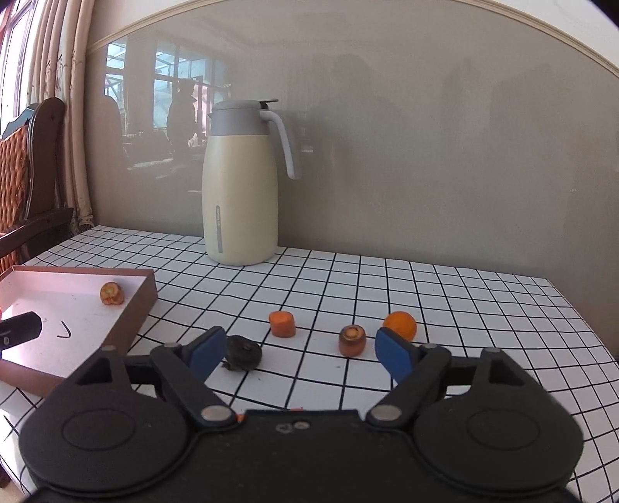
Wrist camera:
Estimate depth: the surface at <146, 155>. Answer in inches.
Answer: 23.3 inches
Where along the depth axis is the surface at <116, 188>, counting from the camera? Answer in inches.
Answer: 25.5 inches
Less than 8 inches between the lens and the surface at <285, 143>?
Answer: no
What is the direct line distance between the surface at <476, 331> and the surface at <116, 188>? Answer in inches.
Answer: 33.6 inches
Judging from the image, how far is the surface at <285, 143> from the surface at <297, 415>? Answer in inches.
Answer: 16.2 inches
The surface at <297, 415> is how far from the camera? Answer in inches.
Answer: 2.3 inches
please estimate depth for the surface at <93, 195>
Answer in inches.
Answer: 26.7 inches
